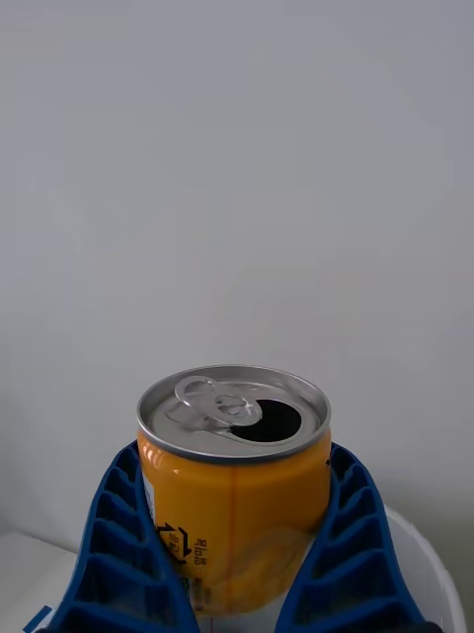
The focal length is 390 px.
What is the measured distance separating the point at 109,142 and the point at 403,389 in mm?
276

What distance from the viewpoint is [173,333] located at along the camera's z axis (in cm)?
33.8

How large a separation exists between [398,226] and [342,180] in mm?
43

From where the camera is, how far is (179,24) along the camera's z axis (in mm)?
236

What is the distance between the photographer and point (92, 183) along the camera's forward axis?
1.012 ft

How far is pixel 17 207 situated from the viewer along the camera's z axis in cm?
35.3

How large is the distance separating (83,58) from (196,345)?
0.744 feet

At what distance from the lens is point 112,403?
422mm

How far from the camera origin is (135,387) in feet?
1.287

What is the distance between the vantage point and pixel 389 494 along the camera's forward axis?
0.300 m

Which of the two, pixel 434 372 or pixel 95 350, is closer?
pixel 434 372

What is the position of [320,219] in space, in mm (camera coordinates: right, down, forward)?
(54, -62, 245)

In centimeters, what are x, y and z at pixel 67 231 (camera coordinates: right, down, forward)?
(-14.8, -7.5, 34.0)

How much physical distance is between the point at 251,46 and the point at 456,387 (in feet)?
0.798

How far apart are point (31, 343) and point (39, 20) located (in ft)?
1.011

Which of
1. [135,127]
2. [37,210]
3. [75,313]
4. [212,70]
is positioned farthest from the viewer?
[75,313]

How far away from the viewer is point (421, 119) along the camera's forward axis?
204mm

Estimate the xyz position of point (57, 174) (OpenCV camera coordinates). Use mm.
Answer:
(-147, -118, 318)

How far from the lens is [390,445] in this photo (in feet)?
0.923

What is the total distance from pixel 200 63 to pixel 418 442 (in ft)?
0.953

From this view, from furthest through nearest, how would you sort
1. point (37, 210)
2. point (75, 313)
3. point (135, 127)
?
point (75, 313) → point (37, 210) → point (135, 127)

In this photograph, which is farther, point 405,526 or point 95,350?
point 95,350
